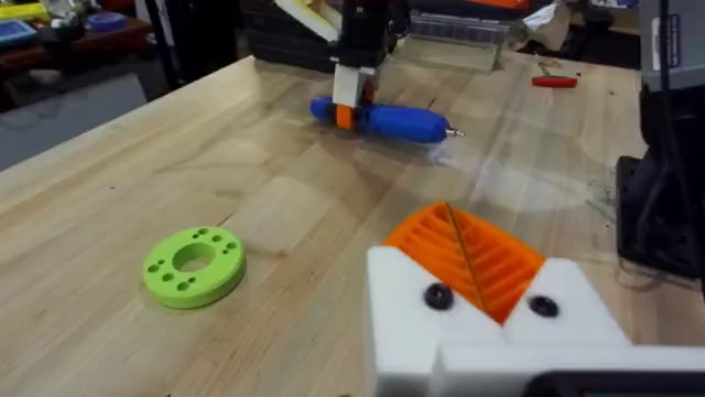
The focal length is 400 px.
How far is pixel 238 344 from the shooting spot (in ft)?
1.058

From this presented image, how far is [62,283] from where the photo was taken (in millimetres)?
370

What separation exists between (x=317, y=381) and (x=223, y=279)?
0.395 feet

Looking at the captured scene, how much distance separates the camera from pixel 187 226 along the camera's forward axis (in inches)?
17.02

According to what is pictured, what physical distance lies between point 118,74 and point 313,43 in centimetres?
106.6

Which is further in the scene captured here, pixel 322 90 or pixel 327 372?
pixel 322 90

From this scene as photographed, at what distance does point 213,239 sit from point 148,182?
0.169 m

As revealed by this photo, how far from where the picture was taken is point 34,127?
1313mm

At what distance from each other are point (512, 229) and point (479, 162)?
5.27 inches

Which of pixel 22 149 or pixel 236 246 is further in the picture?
pixel 22 149

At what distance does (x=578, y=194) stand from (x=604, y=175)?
0.062 metres

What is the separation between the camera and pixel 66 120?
1.374m

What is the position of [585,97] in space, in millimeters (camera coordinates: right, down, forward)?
(410, -182, 696)

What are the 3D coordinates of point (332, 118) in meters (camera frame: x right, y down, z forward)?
(-0.025, -0.121, 0.580)

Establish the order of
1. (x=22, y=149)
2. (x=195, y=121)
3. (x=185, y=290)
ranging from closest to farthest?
(x=185, y=290) < (x=195, y=121) < (x=22, y=149)

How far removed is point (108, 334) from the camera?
329 mm

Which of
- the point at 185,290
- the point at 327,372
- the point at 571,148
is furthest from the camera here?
the point at 571,148

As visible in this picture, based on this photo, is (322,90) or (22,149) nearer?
(322,90)

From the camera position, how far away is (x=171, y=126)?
0.612m

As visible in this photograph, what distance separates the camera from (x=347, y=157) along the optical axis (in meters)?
0.544

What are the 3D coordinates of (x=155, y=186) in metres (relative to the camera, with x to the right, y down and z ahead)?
(-0.237, -0.019, 0.491)

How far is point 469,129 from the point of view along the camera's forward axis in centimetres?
60.6

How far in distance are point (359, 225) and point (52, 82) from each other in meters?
1.408
